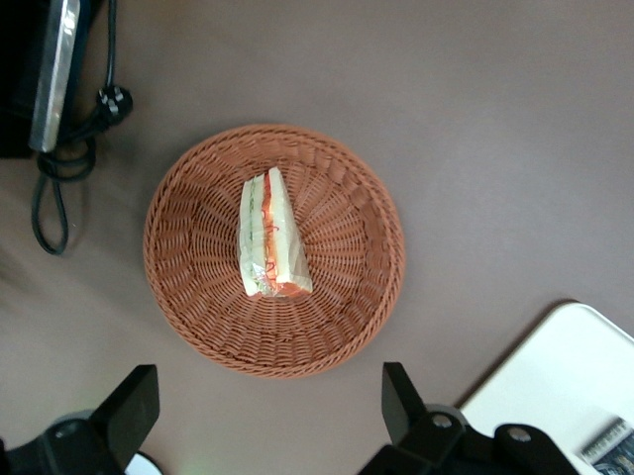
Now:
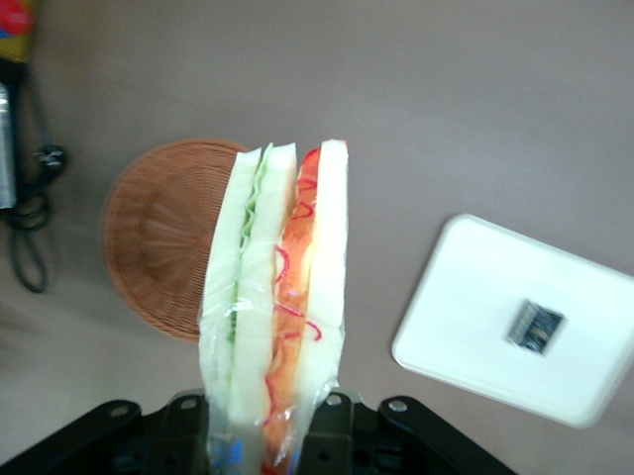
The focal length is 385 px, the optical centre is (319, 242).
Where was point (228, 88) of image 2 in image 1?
[347, 75]
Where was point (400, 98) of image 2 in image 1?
[550, 143]
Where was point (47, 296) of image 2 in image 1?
[62, 260]
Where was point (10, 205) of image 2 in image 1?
[48, 147]
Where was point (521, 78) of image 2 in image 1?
out of view
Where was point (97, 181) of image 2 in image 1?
[157, 143]
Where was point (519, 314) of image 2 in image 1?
[604, 431]
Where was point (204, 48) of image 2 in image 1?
[332, 19]
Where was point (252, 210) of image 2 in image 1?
moved
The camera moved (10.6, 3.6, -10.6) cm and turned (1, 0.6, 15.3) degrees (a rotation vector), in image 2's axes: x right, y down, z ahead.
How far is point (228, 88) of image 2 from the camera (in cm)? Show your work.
Same point in image 1: (347, 75)
Lens distortion: small
Corrected for the turn = (347, 75) rotated by (-1, -0.6, -15.3) degrees = (299, 82)
Shift in x = 299 - 228 = 71 px
Pixels from centre = 299 - 319 = -20 px
Depth = (focal length · move right - pixels from centre · move ahead) / shift = (385 · 10.6 - (-20) · (-10.6)) / 71 = (4081 - 212) / 71 = 3869 / 71 = 54.5 cm
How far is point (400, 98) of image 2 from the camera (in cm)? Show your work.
Same point in image 1: (550, 143)
Lens distortion: small
Corrected for the turn = (550, 143) rotated by (-1, -0.6, -15.3) degrees = (510, 94)
Shift in x = 510 - 400 = 110 px
Pixels from centre = 510 - 319 = 191 px
Depth = (focal length · move right - pixels from centre · move ahead) / shift = (385 · 10.6 - 191 · (-10.6)) / 110 = (4081 - (-2024.6)) / 110 = 6105.6 / 110 = 55.5 cm
